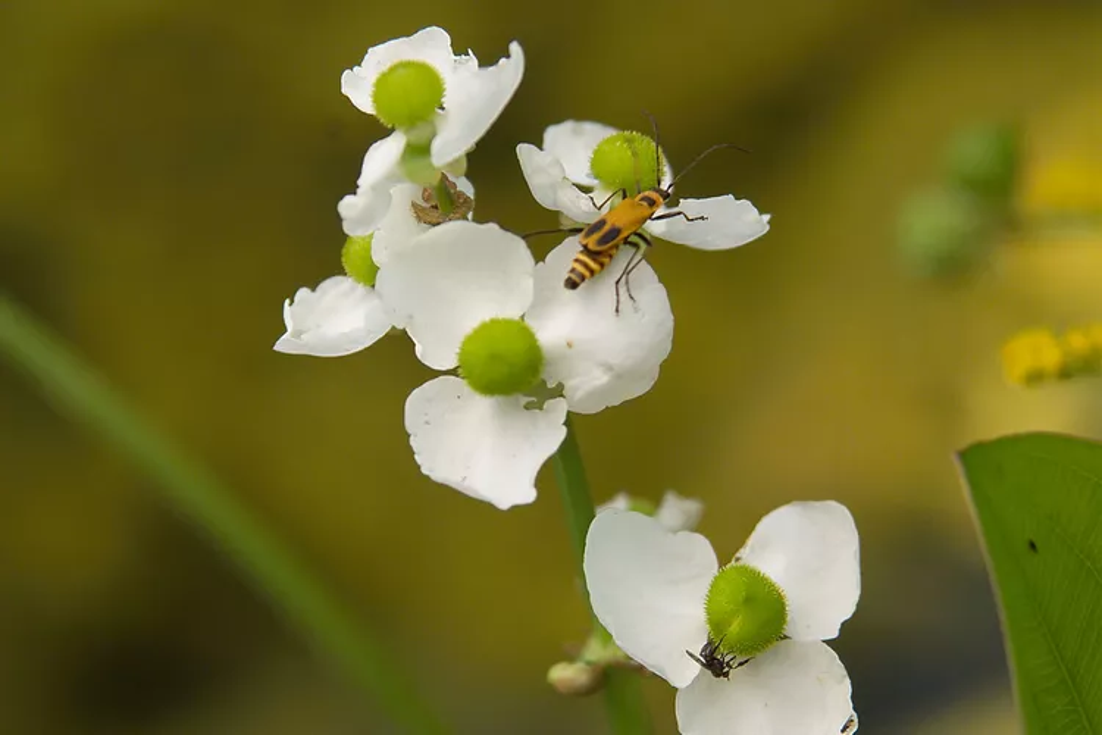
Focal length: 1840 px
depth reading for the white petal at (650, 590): 0.157 m
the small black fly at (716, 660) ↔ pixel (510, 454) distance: 0.025 m
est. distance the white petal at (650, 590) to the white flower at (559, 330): 0.024 m
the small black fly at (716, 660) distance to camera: 0.155 m
